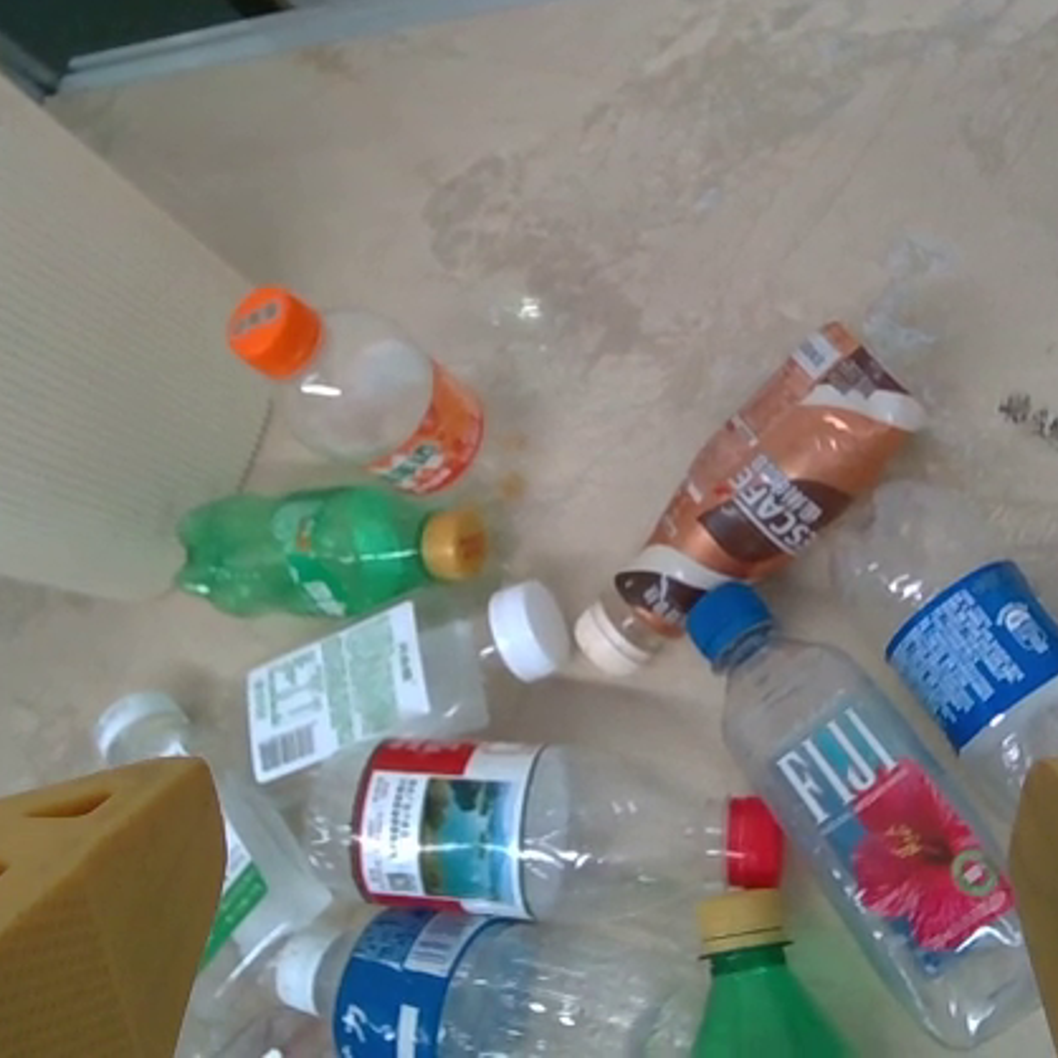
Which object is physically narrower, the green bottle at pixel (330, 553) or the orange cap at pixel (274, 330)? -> The orange cap.
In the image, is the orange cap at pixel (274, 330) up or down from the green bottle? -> Up.
